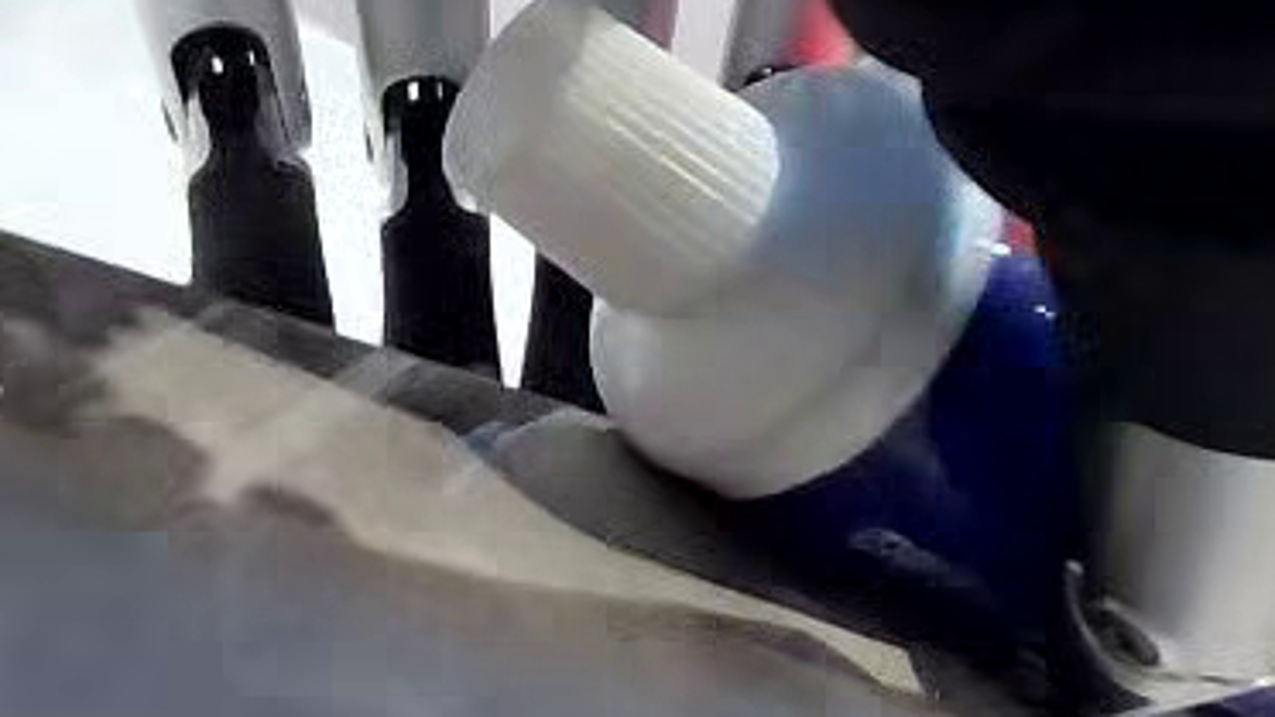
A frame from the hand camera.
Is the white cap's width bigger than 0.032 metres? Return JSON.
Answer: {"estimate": false}
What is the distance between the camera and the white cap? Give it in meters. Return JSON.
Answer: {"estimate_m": 0.075}
